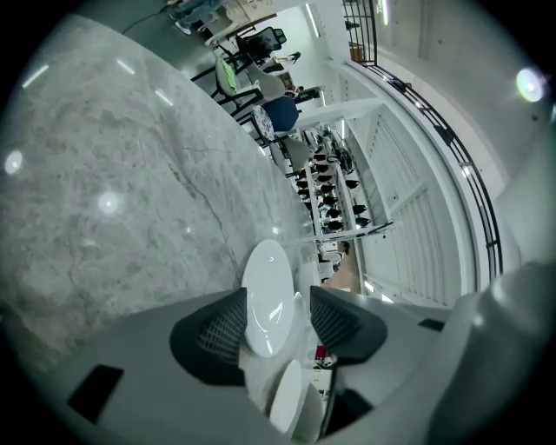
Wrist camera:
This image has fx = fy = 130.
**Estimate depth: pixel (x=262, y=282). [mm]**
162 mm

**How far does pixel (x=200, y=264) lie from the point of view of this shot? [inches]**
3.4 in

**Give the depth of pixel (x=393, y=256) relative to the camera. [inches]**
104.0 in

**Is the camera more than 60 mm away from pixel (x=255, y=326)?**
Yes

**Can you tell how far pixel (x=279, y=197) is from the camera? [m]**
0.301 m

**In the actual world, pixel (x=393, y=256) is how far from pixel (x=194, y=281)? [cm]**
402.5 cm

